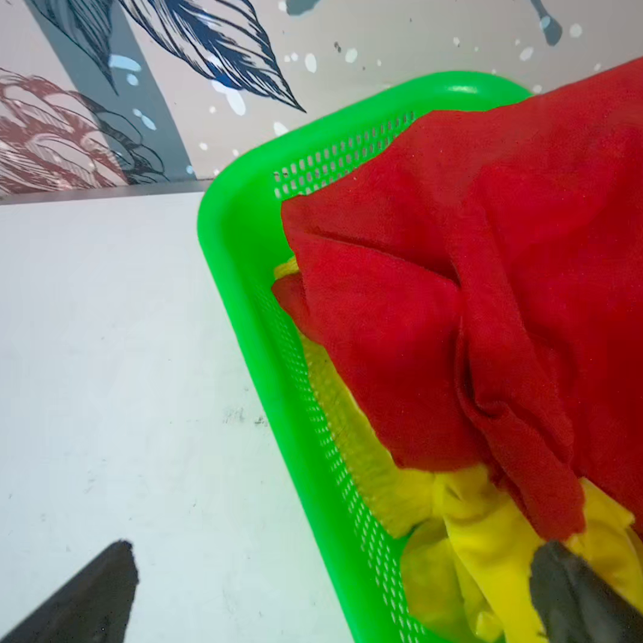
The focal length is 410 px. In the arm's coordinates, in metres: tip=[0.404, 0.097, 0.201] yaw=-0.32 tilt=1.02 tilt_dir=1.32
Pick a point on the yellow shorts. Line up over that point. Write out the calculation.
Yellow shorts: pixel (480, 538)
Where the gripper would land: (355, 577)
Offset right in the picture ≈ 0.057 m
Offset up in the picture ≈ 0.013 m
Picture right, in the arm's axes = (cos(yaw), sin(yaw)) = (cos(-0.32), sin(-0.32)) = (0.949, -0.315)
Picture up, in the arm's axes = (-sin(yaw), cos(yaw)) = (0.315, 0.949)
Move = offset right × picture right + offset up × picture up = 0.057 × (0.949, -0.315) + 0.013 × (0.315, 0.949) = (0.058, -0.006) m
Target = tip + move = (0.404, 0.097) + (0.058, -0.006) = (0.462, 0.091) m
Distance to move = √(0.058² + (-0.006)²) = 0.058 m
Already lined up (within 0.02 m)? 0.058 ≥ 0.02, so no
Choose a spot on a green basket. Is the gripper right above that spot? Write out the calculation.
Green basket: pixel (237, 288)
Where the gripper would land: (355, 577)
Offset right in the picture ≈ -0.070 m
Offset up in the picture ≈ 0.148 m
Picture right, in the arm's axes = (cos(yaw), sin(yaw)) = (cos(-0.32), sin(-0.32)) = (0.949, -0.315)
Picture up, in the arm's axes = (-sin(yaw), cos(yaw)) = (0.315, 0.949)
Move = offset right × picture right + offset up × picture up = -0.070 × (0.949, -0.315) + 0.148 × (0.315, 0.949) = (-0.020, 0.163) m
Target = tip + move = (0.404, 0.097) + (-0.020, 0.163) = (0.384, 0.260) m
Distance to move = √((-0.020)² + 0.163²) = 0.164 m
Lined up (within 0.02 m)? 0.164 ≥ 0.02, so no
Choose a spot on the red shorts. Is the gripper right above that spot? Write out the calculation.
Red shorts: pixel (603, 273)
Where the gripper would land: (355, 577)
Offset right in the picture ≈ 0.130 m
Offset up in the picture ≈ 0.120 m
Picture right, in the arm's axes = (cos(yaw), sin(yaw)) = (cos(-0.32), sin(-0.32)) = (0.949, -0.315)
Picture up, in the arm's axes = (-sin(yaw), cos(yaw)) = (0.315, 0.949)
Move = offset right × picture right + offset up × picture up = 0.130 × (0.949, -0.315) + 0.120 × (0.315, 0.949) = (0.161, 0.073) m
Target = tip + move = (0.404, 0.097) + (0.161, 0.073) = (0.565, 0.170) m
Distance to move = √(0.161² + 0.073²) = 0.177 m
Lined up (within 0.02 m)? 0.177 ≥ 0.02, so no
